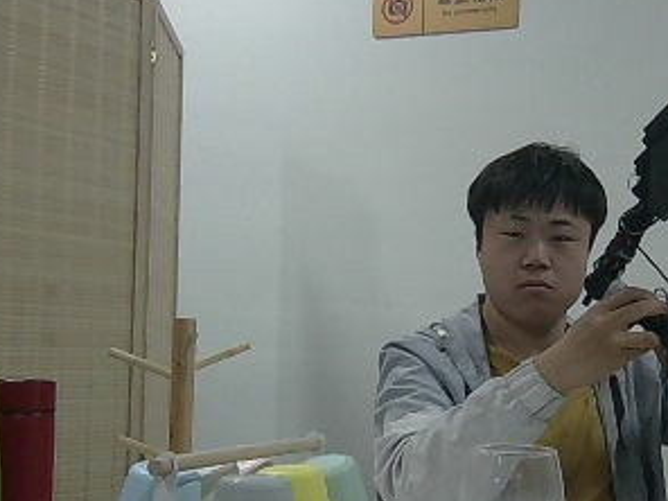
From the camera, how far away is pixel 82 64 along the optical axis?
2.002 m

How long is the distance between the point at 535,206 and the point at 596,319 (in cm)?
27.6

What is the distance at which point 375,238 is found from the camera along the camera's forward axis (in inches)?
108.95

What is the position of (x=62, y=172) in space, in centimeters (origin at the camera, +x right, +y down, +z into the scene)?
(-47.4, -13.4, 195.2)

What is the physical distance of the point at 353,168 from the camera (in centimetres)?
282.0

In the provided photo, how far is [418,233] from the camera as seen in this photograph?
2.717 m

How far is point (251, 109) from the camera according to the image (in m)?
2.972

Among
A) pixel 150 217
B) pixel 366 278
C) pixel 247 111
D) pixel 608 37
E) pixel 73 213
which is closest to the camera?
pixel 73 213

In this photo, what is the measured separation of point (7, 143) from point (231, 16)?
4.244ft

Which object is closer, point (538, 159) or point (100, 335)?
point (538, 159)

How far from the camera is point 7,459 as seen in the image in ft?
3.134

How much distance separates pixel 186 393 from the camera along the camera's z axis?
1.162 m

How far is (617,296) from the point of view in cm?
120.7

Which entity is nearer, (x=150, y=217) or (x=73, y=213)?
(x=73, y=213)

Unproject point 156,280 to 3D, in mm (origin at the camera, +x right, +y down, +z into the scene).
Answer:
(-352, 64, 2180)

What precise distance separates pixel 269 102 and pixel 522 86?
0.713 meters

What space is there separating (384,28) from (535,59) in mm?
428

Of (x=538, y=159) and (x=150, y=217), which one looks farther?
(x=150, y=217)

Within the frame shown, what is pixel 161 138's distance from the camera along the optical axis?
2.218 meters

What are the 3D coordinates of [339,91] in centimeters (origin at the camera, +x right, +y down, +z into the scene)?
(1.9, -42.2, 286.2)

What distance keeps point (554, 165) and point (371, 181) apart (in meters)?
1.352

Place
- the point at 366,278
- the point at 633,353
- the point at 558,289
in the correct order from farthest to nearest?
the point at 366,278 → the point at 558,289 → the point at 633,353

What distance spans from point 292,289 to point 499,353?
133.0 centimetres
